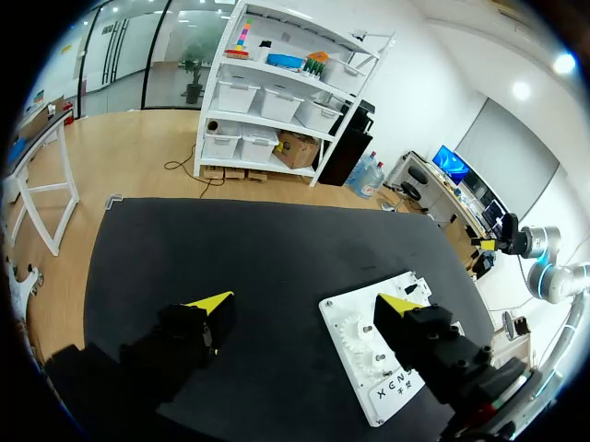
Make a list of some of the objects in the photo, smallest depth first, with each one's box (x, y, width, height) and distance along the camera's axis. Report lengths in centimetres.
white metal shelf: [220, 57, 135, 44]; 89.0 cm
white plastic storage bin: [218, 76, 42, 37]; 101.9 cm
white plastic storage bin: [321, 57, 45, 37]; 108.9 cm
white plastic storage bin: [261, 85, 44, 37]; 117.1 cm
white metal shelf: [206, 98, 128, 43]; 118.2 cm
white plastic storage bin: [203, 122, 39, 37]; 128.8 cm
white plastic storage bin: [295, 99, 48, 35]; 130.5 cm
white plastic storage bin: [242, 124, 37, 39]; 137.7 cm
cardboard box: [204, 166, 20, 13]; 140.4 cm
cardboard box: [225, 167, 20, 13]; 147.9 cm
cardboard box: [273, 131, 47, 38]; 153.9 cm
cardboard box: [247, 169, 20, 11]; 157.3 cm
white metal shelf: [201, 148, 114, 30]; 159.3 cm
large plastic water bottle: [345, 151, 31, 35]; 199.9 cm
large plastic water bottle: [353, 162, 31, 37]; 200.5 cm
computer monitor: [433, 145, 36, 40]; 230.5 cm
white desk: [387, 152, 106, 86]; 249.1 cm

